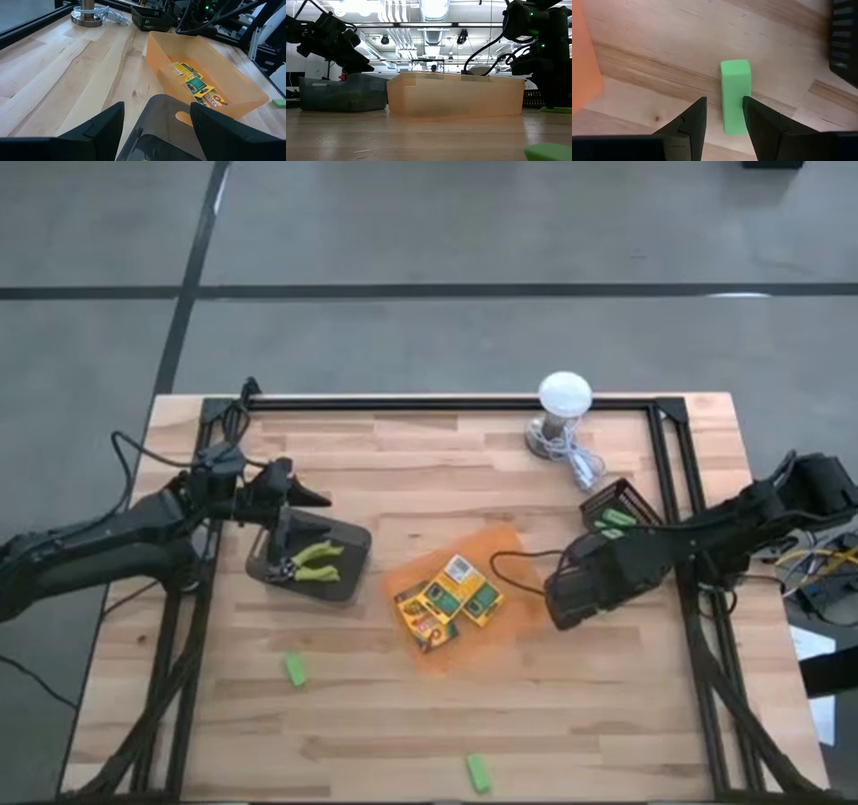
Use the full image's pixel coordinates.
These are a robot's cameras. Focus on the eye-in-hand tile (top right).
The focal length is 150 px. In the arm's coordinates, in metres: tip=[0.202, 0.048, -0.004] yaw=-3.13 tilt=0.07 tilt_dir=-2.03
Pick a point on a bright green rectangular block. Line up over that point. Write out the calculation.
Bright green rectangular block: at (734, 96)
Spot straight below the gripper: (728, 104)
Error right in the image ≈ 0.004 m
Error up in the image ≈ 0.006 m
Image right, in the arm's axes = (cos(yaw), sin(yaw)) = (cos(-3.13), sin(-3.13)) = (-1.000, -0.012)
Image up, in the arm's axes = (-sin(yaw), cos(yaw)) = (0.012, -1.000)
Move = error right × image right + error up × image up = 0.004 × (-1.000, -0.012) + 0.006 × (0.012, -1.000) = (-0.004, -0.006) m
Target = tip + move = (0.202, 0.048) + (-0.004, -0.006) = (0.198, 0.042) m
Length of the move = √((-0.004)² + (-0.006)²) = 0.007 m
Lined up already (within 0.02 m)? 0.007 < 0.02, so yes
